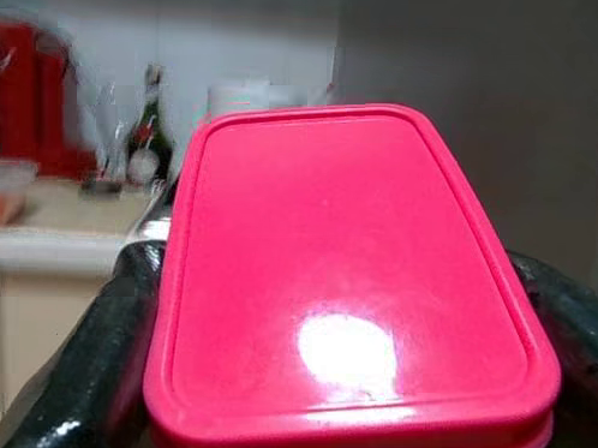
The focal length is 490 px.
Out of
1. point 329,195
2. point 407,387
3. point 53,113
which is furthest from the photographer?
point 53,113

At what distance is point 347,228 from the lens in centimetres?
8.5

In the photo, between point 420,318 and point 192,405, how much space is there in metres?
0.034

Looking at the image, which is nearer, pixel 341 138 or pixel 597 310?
pixel 597 310

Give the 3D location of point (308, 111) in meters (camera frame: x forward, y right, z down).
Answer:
(0.114, 0.002, -0.026)

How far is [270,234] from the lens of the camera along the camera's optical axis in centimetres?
8.4

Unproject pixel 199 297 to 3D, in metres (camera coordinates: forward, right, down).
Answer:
(0.074, -0.015, 0.011)

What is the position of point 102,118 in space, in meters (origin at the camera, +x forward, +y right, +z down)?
(1.030, -0.420, -0.226)

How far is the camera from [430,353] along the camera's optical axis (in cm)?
6.6

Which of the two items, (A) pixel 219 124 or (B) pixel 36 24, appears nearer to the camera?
(A) pixel 219 124

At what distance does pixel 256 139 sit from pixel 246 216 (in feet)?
0.084

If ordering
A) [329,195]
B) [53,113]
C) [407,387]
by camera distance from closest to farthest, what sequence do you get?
[407,387] → [329,195] → [53,113]

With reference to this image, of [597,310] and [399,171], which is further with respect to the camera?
[399,171]

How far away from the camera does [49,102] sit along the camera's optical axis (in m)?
0.857

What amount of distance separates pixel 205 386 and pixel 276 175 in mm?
46

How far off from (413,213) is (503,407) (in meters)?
0.037

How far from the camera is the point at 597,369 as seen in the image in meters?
0.061

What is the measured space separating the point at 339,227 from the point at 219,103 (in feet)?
2.782

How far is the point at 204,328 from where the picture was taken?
0.070 meters

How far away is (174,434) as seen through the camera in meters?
0.058

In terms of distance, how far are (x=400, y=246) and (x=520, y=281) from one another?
19 millimetres

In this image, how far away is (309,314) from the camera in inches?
2.86

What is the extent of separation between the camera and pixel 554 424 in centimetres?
6.6
